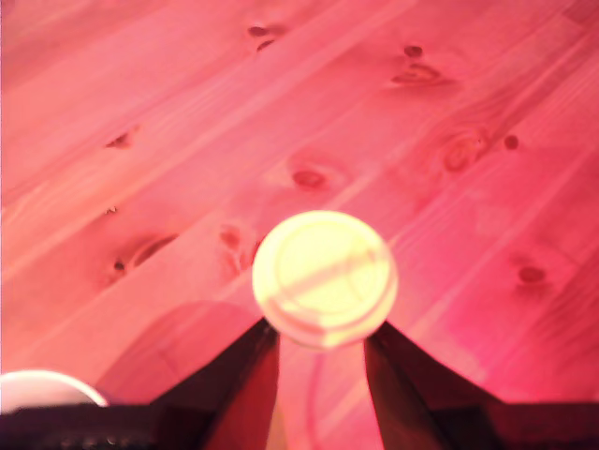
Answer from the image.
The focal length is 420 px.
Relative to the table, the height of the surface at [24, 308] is 0 mm.
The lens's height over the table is 246 mm.
